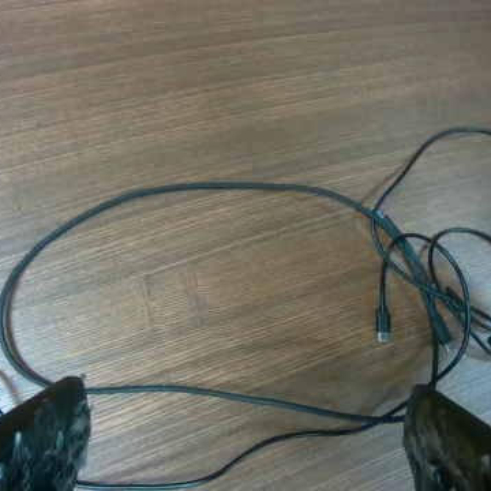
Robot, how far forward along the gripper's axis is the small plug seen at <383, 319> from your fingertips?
The approach-axis offset between the TCP and the small plug seen at <383, 319> is 8.8 in.
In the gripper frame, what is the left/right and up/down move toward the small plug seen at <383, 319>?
To center the small plug seen at <383, 319> on the tool axis, the gripper moves 4.1 in to the right and 5.4 in down.
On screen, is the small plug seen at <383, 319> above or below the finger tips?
The small plug seen at <383, 319> appears above the finger tips in the photo.
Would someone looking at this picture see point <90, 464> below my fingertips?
Yes.
